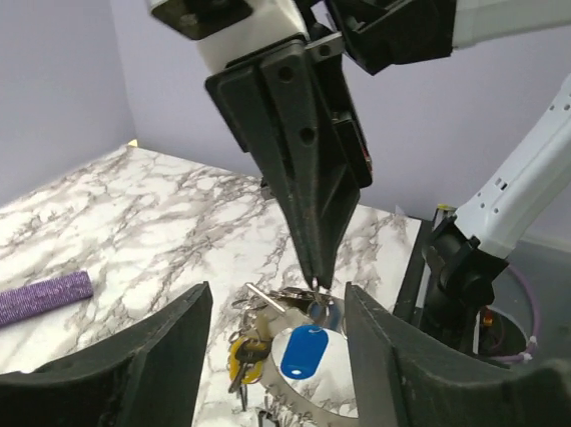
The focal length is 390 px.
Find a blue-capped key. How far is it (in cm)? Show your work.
Location: (304, 352)
Opposite edges: (286, 345), (321, 359)
Apparent size = sqrt((321 - 286)^2 + (359 - 345)^2) = 38 px
True size: about 2.2 cm
Depth = focal length * true size / apparent size = 390 * 2.2 / 38 = 22.6 cm
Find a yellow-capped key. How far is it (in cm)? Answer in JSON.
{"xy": [249, 373], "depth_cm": 24.0}
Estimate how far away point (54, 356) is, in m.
0.47
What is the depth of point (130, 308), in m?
0.53
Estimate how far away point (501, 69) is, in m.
0.61
